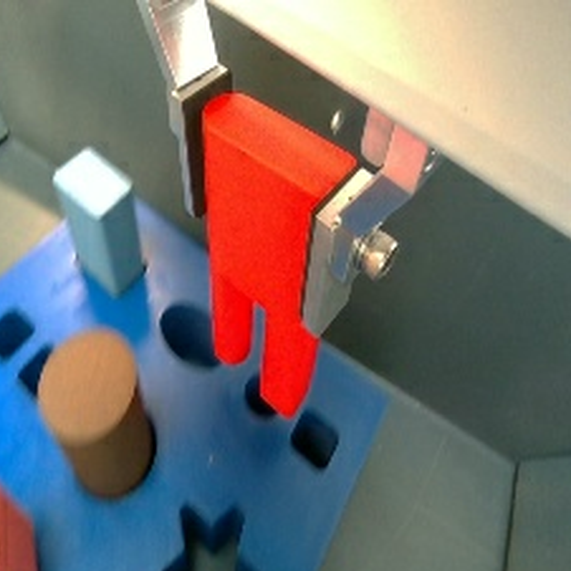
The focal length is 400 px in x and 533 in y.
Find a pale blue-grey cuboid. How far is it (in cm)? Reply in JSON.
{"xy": [99, 216], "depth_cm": 21.0}
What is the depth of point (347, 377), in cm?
23.1
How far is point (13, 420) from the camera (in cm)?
20.6
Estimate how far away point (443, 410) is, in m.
0.276
